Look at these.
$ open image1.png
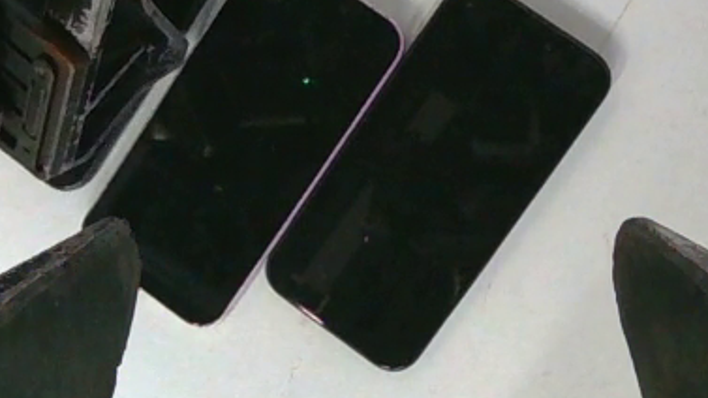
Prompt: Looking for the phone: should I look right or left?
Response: right

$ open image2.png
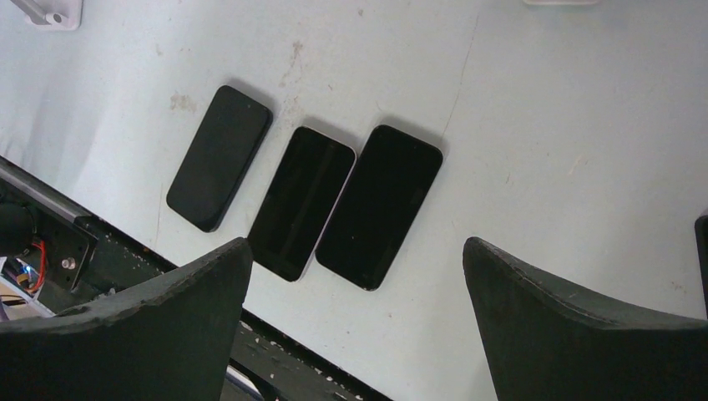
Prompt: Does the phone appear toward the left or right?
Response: left

